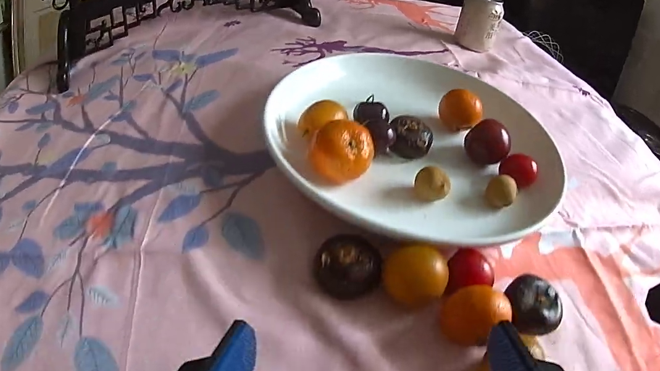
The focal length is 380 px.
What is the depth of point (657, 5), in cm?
104.2
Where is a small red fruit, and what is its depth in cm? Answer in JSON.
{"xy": [470, 268], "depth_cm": 21.9}
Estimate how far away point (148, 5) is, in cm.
39.9
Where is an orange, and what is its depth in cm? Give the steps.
Location: (467, 318)
Endpoints: (446, 338), (498, 291)
Size in the image = sqrt((498 - 446)^2 + (338 - 291)^2) = 70 px
True size ≈ 3.9 cm
Distance = focal length * true size / size in the image = 380 * 3.9 / 70 = 21.2 cm
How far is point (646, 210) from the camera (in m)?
0.32
